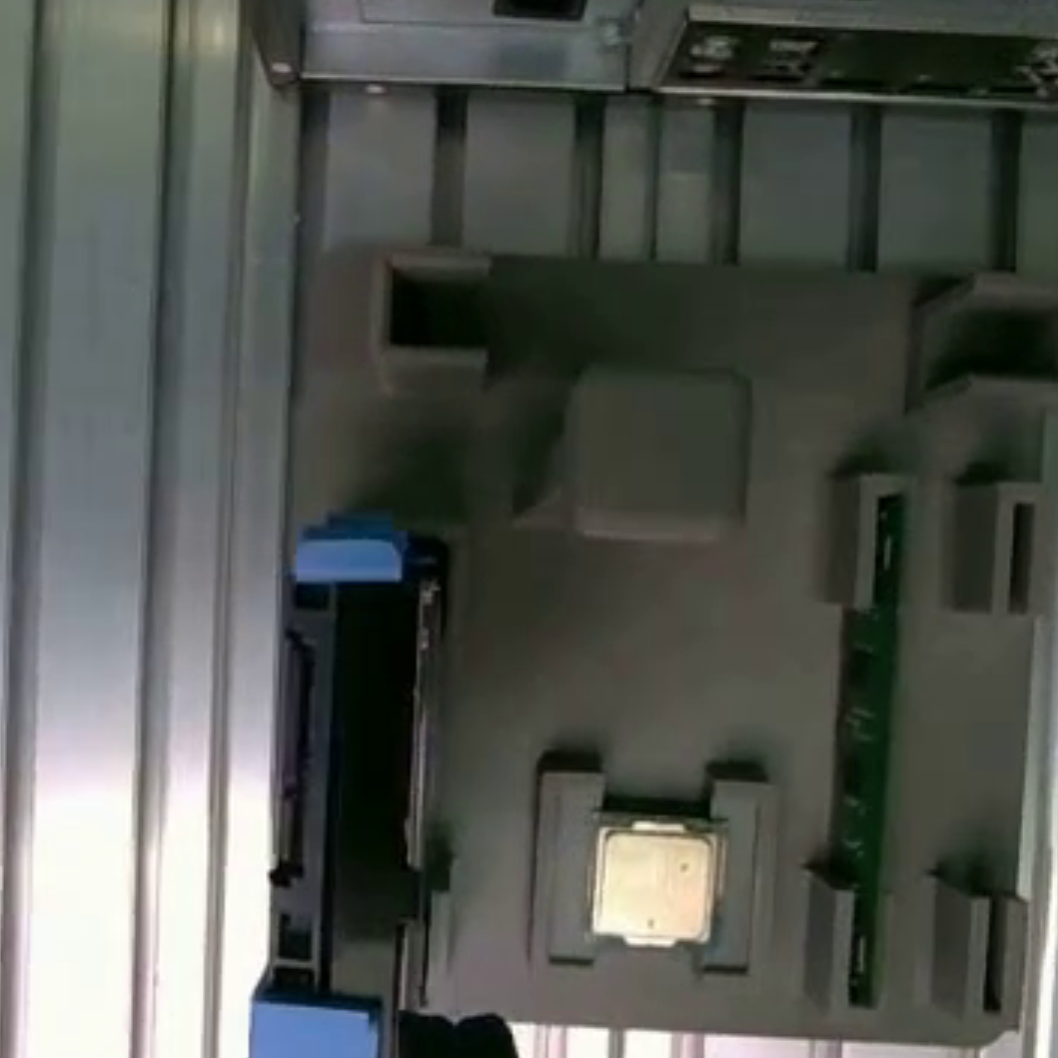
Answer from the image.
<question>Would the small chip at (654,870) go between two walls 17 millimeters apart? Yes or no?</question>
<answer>No</answer>
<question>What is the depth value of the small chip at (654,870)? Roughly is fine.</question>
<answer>~323 millimeters</answer>
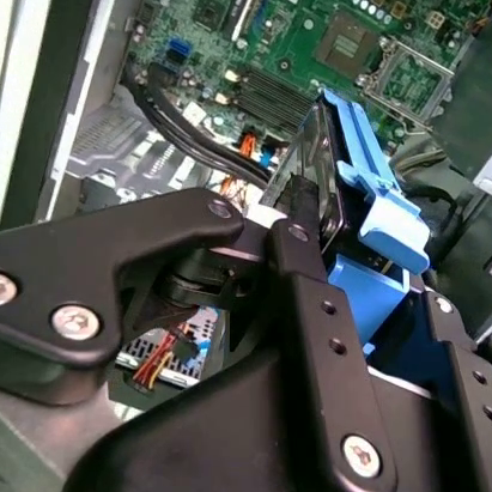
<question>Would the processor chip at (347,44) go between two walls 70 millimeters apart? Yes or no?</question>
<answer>Yes</answer>
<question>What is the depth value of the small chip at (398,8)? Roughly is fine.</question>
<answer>~370 millimeters</answer>
